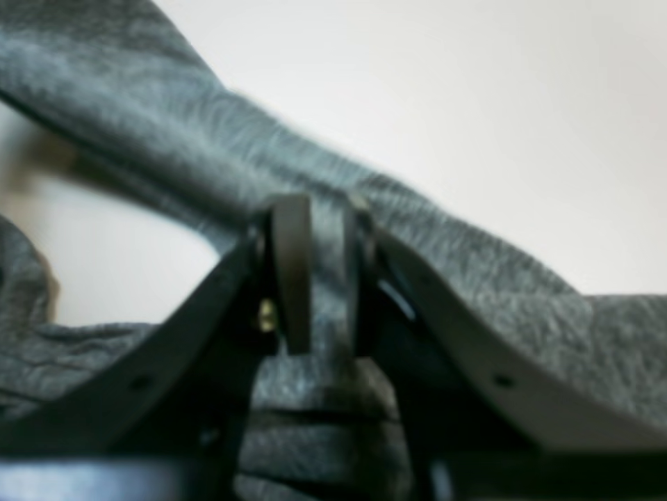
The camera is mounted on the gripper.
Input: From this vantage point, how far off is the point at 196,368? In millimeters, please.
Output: That's 61 millimeters.
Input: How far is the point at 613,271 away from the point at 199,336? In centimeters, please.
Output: It's about 14.8 centimeters.
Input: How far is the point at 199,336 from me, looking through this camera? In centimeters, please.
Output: Approximately 6.6 centimeters.
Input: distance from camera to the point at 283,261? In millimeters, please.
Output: The camera is 94 millimeters from the point at 283,261.
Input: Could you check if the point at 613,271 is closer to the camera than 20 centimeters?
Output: Yes.
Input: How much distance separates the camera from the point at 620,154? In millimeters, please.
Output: The depth is 158 millimeters.
